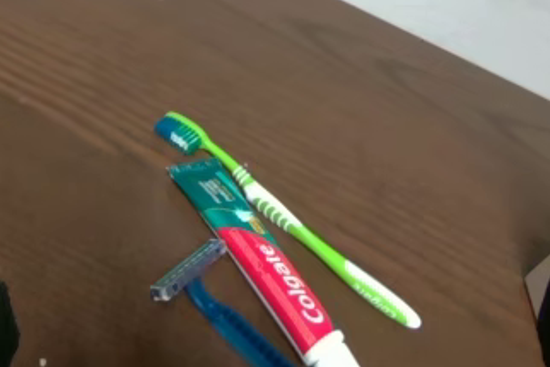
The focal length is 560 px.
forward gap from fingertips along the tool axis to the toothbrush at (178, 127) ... 0.223 m.
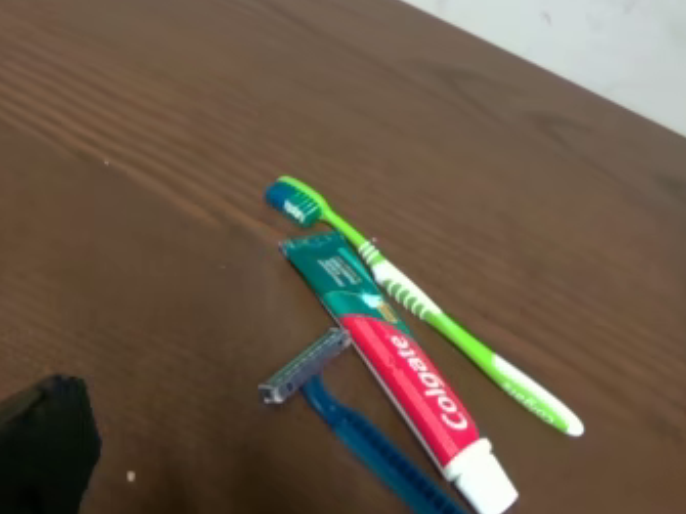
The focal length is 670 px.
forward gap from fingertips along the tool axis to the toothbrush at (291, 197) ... 0.222 m.
